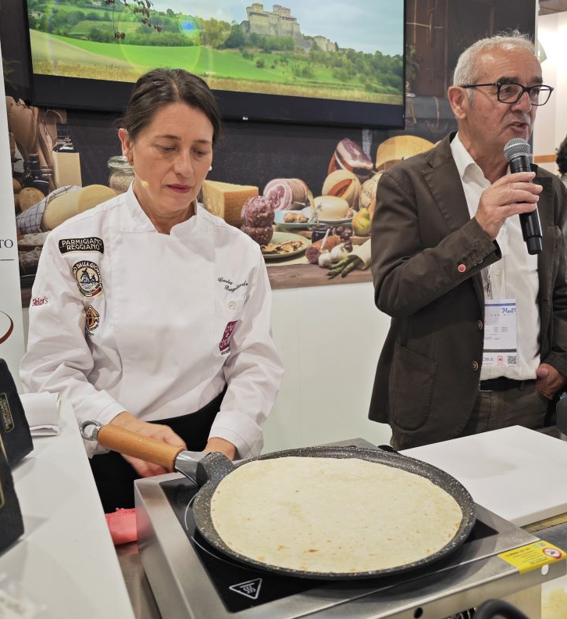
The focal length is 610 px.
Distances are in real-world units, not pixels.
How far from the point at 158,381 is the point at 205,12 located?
2.04 m

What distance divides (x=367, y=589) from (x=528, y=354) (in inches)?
54.4

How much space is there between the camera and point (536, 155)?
6.60 m

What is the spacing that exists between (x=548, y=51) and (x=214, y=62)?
4.97 meters

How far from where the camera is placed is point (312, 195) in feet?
10.7

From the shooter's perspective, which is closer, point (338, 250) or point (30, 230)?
point (30, 230)

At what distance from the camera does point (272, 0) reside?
9.91 ft

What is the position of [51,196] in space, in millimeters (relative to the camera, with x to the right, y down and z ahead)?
(-1001, -486, 2623)

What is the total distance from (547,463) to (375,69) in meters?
2.66

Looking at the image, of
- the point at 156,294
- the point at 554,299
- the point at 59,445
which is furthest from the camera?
the point at 554,299

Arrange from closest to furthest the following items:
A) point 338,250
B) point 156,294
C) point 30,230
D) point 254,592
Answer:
point 254,592
point 156,294
point 30,230
point 338,250

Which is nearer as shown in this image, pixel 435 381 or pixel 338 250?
pixel 435 381

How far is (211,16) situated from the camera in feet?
9.41

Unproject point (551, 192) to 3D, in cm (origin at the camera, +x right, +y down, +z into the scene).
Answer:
(87, -38, 196)

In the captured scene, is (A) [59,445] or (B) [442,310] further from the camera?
(B) [442,310]

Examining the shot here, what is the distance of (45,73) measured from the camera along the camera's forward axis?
2.50 metres

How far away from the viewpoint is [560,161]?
176 inches

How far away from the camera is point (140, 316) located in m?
1.56

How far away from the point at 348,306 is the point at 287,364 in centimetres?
50

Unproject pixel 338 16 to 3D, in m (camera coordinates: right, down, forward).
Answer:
(0.29, -1.56, 3.22)

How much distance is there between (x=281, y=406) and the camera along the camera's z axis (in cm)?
325

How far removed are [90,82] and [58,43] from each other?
0.62 ft

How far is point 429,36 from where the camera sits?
3477 mm
